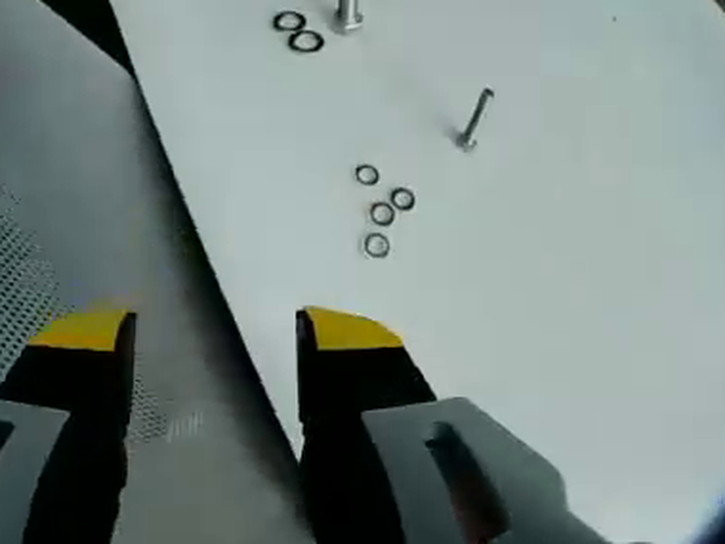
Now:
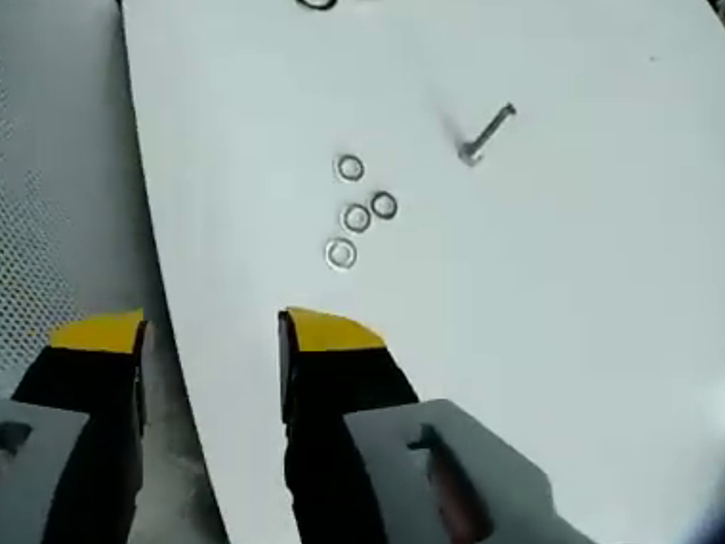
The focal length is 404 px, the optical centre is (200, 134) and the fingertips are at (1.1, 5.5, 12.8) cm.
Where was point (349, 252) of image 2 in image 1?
[382, 243]
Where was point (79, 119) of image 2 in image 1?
[121, 175]
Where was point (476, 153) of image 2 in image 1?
[470, 140]
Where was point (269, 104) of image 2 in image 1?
[284, 137]
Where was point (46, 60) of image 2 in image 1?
[86, 127]
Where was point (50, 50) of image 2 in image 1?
[87, 119]
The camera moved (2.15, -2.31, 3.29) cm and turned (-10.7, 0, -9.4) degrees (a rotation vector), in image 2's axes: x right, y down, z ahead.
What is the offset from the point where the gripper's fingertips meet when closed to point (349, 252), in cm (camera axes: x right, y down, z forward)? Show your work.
Match in image 1: (382, 243)
Lens distortion: too large to triangulate
Depth ~ 21.3 cm
Right of the camera ~ 8.6 cm
Down from the camera ~ 6.8 cm
Offset = (right, down, depth) - fingertips = (8.6, 6.8, 21.3) - (1.1, 5.5, 12.8) = (7.5, 1.3, 8.5) cm
If I closed now, would that point be between the fingertips? no
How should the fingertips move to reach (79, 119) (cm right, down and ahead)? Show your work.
Match in image 1: (121, 175)
Lens distortion: too large to triangulate
Depth ~ 25.5 cm
Right of the camera ~ -7.9 cm
Down from the camera ~ -1.0 cm
Offset = (right, down, depth) - fingertips = (-7.9, -1.0, 25.5) - (1.1, 5.5, 12.8) = (-9.0, -6.5, 12.7) cm
If I closed now, would that point be between the fingertips? no
